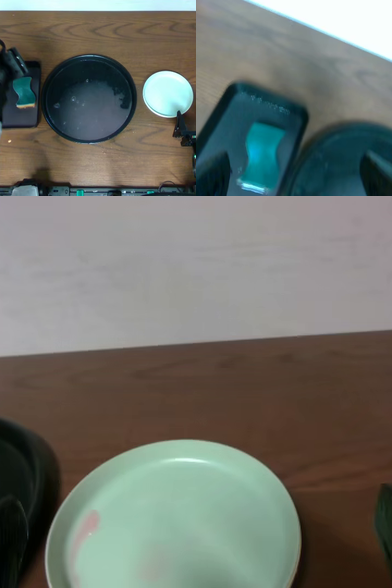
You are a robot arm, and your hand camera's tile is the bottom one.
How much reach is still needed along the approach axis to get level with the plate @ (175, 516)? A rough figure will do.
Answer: 15 cm.
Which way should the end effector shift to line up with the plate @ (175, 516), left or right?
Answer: Left.
